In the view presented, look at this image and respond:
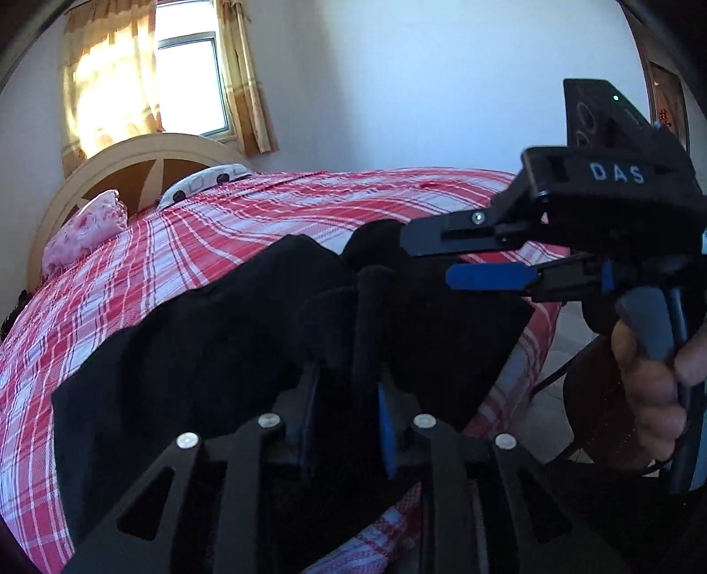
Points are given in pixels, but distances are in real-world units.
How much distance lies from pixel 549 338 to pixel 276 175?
135.5 centimetres

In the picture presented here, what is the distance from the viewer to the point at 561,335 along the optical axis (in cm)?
88.0

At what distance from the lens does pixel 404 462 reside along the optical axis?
62mm

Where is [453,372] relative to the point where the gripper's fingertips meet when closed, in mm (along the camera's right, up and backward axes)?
(61, -5, -10)

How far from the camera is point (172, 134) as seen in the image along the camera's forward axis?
1247 mm

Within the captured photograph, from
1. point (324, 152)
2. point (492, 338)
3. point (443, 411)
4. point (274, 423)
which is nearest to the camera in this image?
point (274, 423)

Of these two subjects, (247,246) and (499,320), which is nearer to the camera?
(499,320)

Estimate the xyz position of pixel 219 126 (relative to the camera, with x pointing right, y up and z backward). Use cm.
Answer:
(-94.2, 131.1, -155.5)

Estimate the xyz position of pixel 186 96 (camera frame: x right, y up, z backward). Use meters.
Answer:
(-1.127, 1.450, -1.243)

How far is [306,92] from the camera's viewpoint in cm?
175.9

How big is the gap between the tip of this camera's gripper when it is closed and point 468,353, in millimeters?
76

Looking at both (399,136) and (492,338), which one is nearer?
(492,338)

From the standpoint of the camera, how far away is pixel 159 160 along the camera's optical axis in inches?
50.14

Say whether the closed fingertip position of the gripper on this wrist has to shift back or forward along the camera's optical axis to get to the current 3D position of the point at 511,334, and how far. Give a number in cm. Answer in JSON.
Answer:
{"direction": "forward", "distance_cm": 2.9}

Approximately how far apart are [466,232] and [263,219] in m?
0.462

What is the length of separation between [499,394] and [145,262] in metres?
0.617

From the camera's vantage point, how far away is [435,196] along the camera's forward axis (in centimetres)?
35.2

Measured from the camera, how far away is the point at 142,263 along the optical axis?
17.43 inches

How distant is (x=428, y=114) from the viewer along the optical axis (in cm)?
133.6

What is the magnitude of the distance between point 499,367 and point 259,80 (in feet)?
7.462

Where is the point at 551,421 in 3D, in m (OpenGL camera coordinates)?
(0.642, -0.372, -0.601)

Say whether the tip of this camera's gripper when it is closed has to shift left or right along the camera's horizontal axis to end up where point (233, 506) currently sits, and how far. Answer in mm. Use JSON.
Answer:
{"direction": "left", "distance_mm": 24}

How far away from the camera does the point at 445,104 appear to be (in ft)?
4.031

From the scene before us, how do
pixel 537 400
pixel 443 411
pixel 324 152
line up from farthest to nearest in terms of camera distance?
pixel 324 152, pixel 537 400, pixel 443 411

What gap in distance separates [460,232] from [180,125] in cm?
210.3

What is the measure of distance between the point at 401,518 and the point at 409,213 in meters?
0.302

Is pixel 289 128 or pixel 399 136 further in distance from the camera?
pixel 289 128
